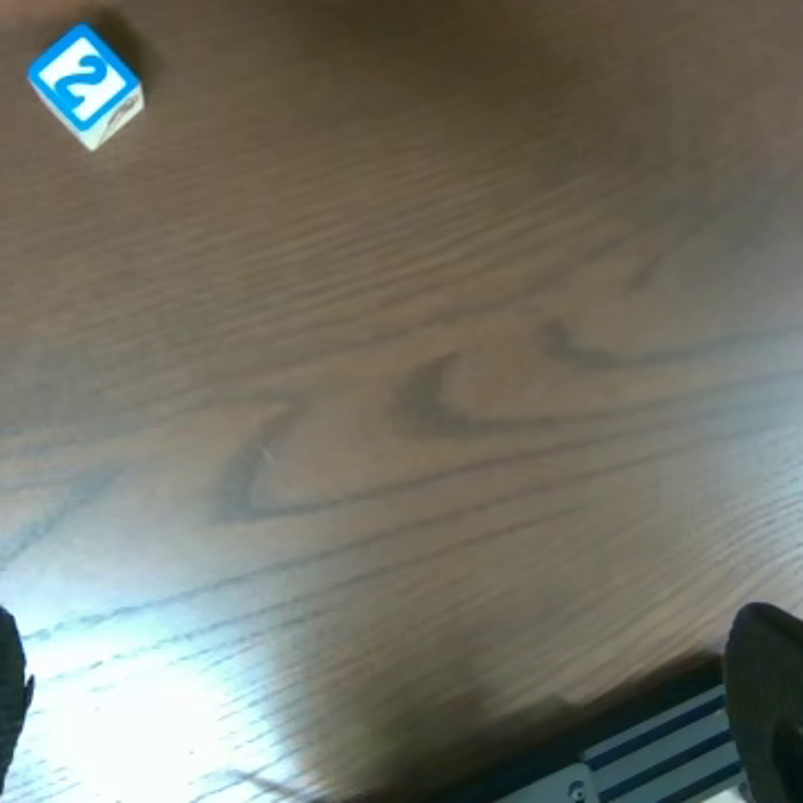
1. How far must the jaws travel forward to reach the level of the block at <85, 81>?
Approx. 0.218 metres.
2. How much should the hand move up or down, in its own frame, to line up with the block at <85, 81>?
Up 0.067 metres.
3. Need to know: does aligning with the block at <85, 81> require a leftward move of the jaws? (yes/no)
Yes.
